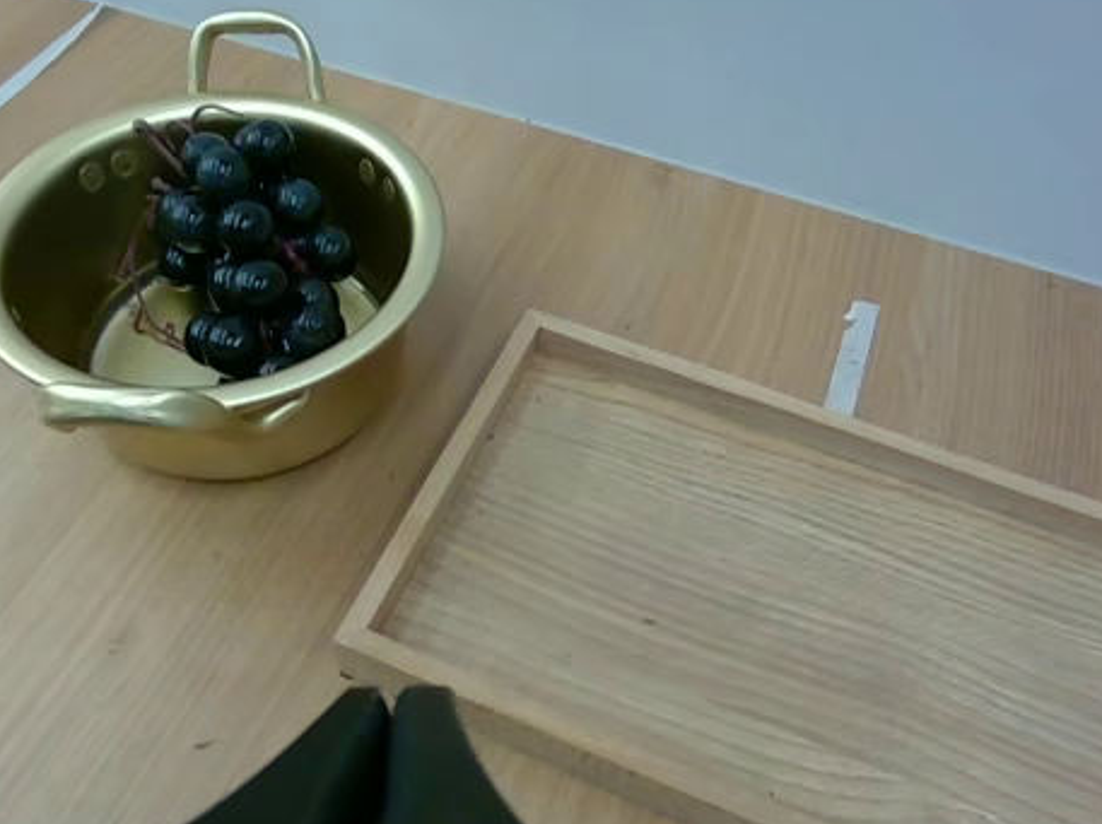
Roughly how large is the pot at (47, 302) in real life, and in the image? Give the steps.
Physical size ≈ 15.9 cm
Edges: (100, 120), (344, 439)
Apparent size = √((344 − 100)² + (439 − 120)²) = 402 px
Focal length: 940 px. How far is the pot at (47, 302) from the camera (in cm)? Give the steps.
Depth = focal length × physical size / apparent size = 940 × 15.9 / 402 = 37.2 cm
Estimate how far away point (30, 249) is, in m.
0.342
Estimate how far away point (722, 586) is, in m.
0.323
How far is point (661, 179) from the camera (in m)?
0.463
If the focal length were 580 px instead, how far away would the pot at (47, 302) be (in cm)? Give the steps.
Depth = focal length × physical size / apparent size = 580 × 15.9 / 402 = 22.9 cm
